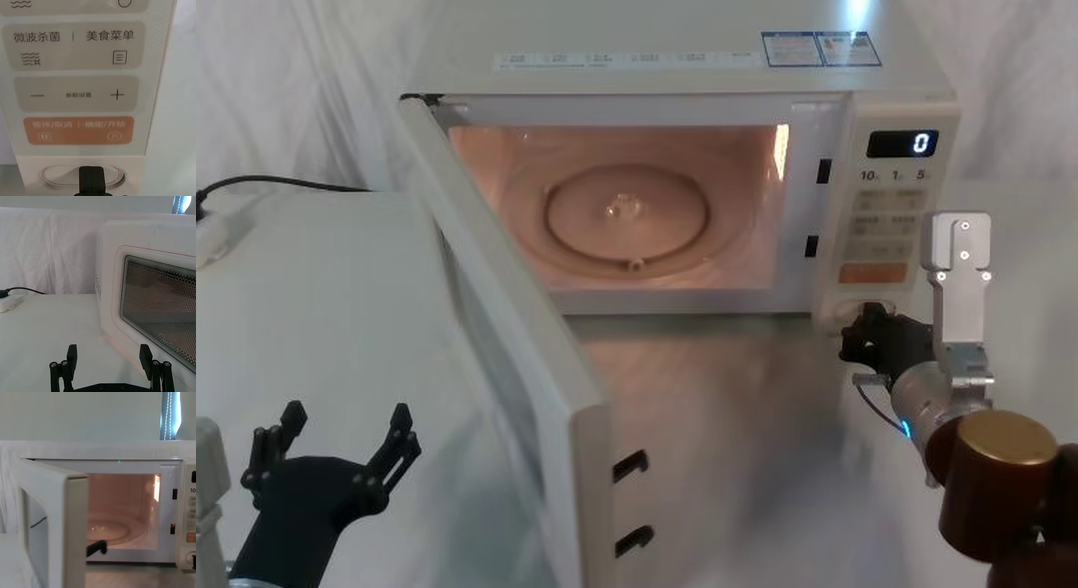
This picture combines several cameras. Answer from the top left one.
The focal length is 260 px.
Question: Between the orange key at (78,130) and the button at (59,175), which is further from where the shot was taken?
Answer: the button

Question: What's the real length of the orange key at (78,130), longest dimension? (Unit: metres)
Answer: 0.059 m

